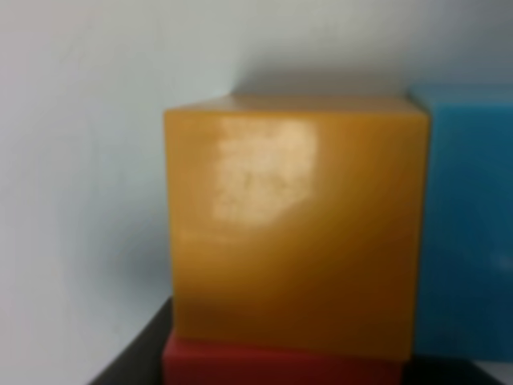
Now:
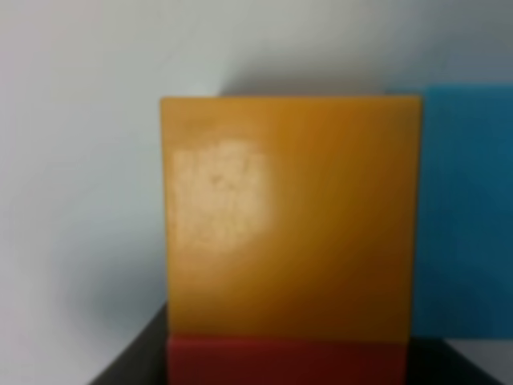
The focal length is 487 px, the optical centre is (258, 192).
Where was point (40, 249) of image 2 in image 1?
[6, 254]
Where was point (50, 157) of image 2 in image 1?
[5, 178]
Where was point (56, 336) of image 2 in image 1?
[27, 325]
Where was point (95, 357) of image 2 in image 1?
[60, 341]
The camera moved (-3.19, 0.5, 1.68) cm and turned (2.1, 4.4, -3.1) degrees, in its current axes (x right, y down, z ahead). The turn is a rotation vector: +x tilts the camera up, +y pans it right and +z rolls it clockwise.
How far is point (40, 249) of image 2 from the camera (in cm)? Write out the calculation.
In image 1: (6, 254)
Lens distortion: small
With the camera's turn undone = (6, 254) rotated by (-2.1, -4.4, 3.1) degrees = (-49, 260)
Parallax in x = -49 - 40 = -89 px
Pixels from centre = -49 - 258 = -307 px
Depth = (focal length · move right - pixels from centre · move ahead) / parallax = (487 · (-3.19) - (-307) · 1.68) / (-89) = (-1553.53 - (-515.76)) / (-89) = -1037.77 / (-89) = 11.7 cm
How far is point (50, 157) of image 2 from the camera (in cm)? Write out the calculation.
In image 1: (5, 178)
Lens distortion: small
With the camera's turn undone = (5, 178) rotated by (-2.1, -4.4, 3.1) degrees = (-44, 180)
Parallax in x = -44 - 50 = -94 px
Pixels from centre = -44 - 258 = -302 px
Depth = (focal length · move right - pixels from centre · move ahead) / parallax = (487 · (-3.19) - (-302) · 1.68) / (-94) = (-1553.53 - (-507.36)) / (-94) = -1046.17 / (-94) = 11.1 cm
